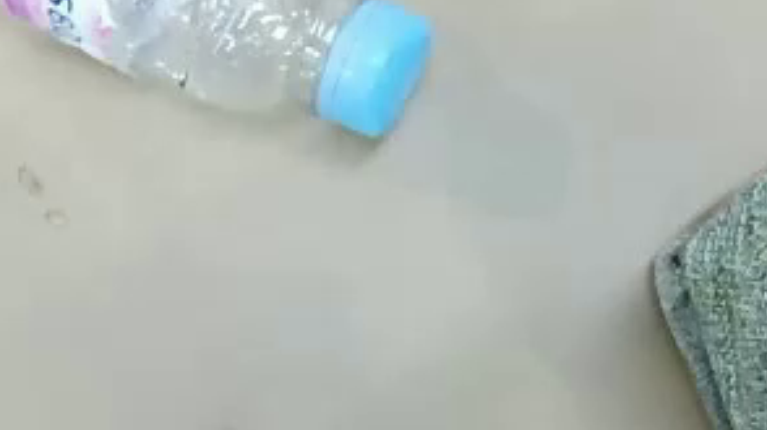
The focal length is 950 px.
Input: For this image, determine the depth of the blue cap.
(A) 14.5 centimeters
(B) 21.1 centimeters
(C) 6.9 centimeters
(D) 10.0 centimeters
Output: B
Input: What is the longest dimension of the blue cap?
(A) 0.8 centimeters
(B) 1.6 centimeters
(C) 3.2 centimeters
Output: C
